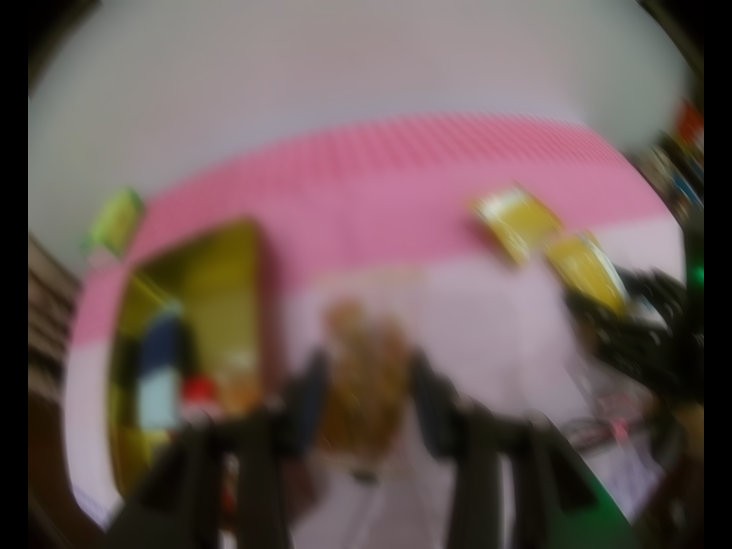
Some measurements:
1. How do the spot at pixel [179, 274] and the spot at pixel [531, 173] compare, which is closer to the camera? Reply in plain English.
It looks like the spot at pixel [179, 274] is nearer.
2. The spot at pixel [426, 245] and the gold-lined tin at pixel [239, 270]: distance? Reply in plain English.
I'd say 17.5 centimetres.
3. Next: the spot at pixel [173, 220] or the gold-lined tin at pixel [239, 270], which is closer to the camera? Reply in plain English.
I'd say the gold-lined tin at pixel [239, 270].
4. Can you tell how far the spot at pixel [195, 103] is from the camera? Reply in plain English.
The depth is 25.7 centimetres.
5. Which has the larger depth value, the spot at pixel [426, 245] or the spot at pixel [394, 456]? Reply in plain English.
I'd go with the spot at pixel [426, 245].
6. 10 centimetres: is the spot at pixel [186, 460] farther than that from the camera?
nope
